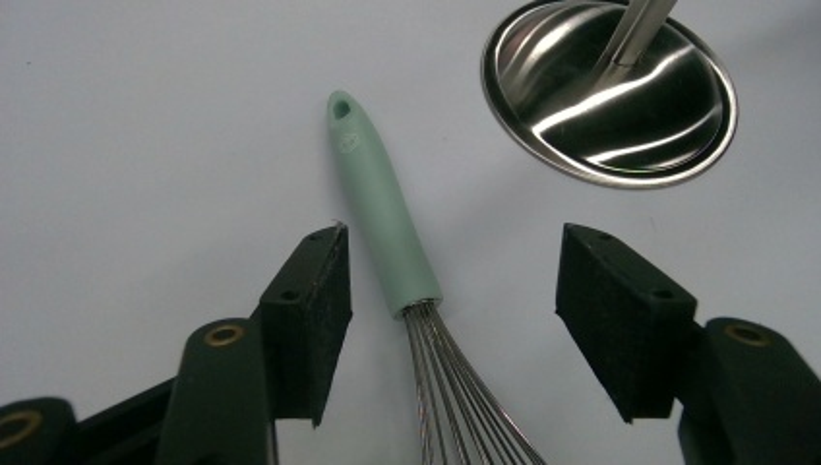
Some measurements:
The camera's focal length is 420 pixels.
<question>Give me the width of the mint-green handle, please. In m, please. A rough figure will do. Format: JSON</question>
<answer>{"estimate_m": 0.02}</answer>
